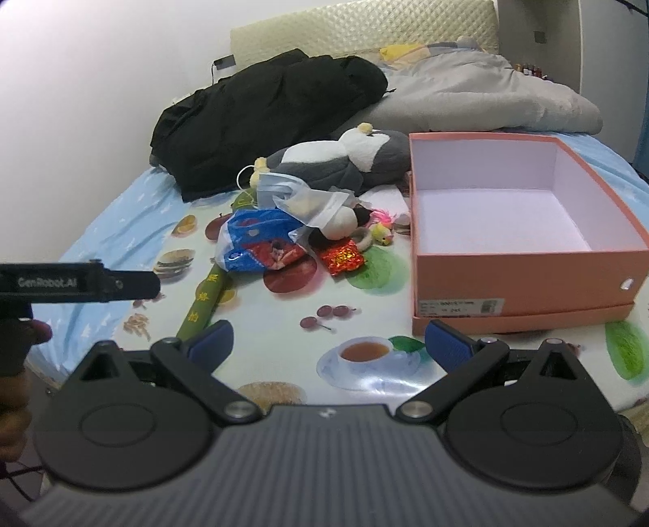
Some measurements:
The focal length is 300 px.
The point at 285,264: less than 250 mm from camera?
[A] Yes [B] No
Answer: B
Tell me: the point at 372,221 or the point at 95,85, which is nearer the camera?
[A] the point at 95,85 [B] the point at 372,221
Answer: B
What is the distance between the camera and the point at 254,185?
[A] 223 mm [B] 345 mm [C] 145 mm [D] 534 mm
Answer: D
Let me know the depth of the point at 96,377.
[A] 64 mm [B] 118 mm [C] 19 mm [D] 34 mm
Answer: A
